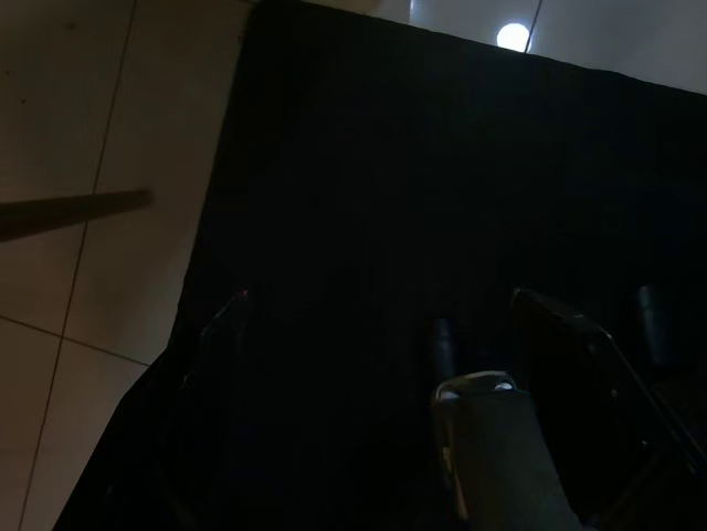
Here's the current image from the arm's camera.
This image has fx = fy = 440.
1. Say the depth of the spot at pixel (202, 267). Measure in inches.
Approximately 25.9 in.
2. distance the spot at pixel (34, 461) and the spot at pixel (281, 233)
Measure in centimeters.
About 61.0 cm, straight-line.
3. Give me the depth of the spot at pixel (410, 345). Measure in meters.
Close to 0.651 m.
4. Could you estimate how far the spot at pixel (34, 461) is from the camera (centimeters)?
I'd say 76.7 cm.
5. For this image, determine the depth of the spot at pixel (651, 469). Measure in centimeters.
The camera is 6.3 cm from the spot at pixel (651, 469).
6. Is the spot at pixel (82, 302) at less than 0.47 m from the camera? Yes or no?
No.
